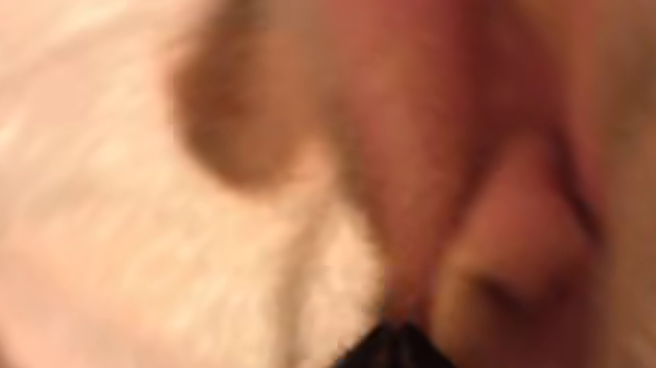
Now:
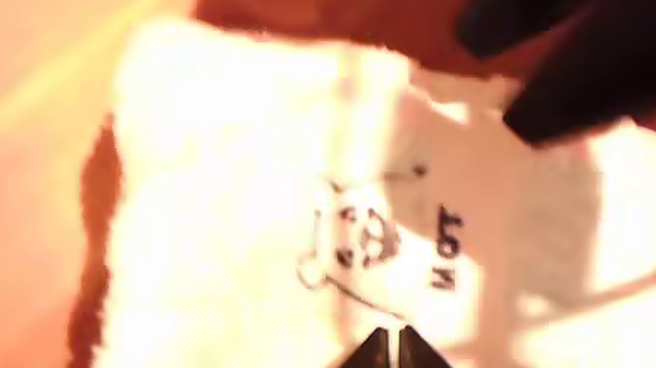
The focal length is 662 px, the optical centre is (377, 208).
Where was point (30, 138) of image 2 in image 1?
out of view
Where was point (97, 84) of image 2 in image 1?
out of view
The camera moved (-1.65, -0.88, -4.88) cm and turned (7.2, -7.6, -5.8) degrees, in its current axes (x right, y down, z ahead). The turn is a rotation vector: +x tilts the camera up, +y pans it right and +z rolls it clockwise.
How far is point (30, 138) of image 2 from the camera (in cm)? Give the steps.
Same point in image 1: out of view, so can't triangulate
Estimated depth ≈ 16.4 cm
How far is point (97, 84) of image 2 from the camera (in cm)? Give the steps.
Same point in image 1: out of view, so can't triangulate
Estimated depth ≈ 17.3 cm
